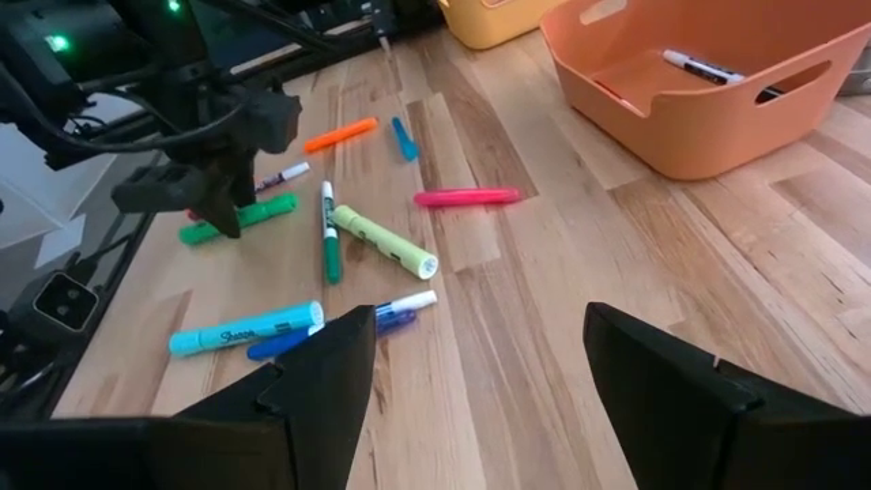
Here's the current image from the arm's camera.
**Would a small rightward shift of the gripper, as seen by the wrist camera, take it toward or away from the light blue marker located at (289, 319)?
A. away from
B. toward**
A.

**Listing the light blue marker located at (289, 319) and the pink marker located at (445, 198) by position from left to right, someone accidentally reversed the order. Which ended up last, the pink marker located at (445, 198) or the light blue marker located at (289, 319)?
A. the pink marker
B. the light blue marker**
B.

